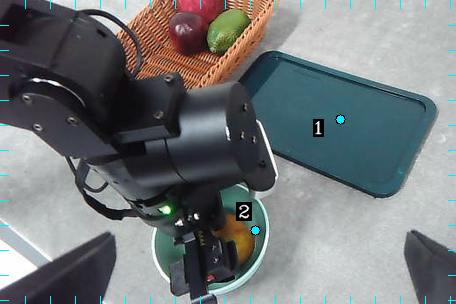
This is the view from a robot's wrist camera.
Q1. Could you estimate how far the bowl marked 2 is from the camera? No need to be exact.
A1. Looks like 0.41 meters.

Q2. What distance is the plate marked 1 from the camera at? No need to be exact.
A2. Around 0.52 meters.

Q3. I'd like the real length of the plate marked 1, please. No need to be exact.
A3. Roughly 0.27 meters.

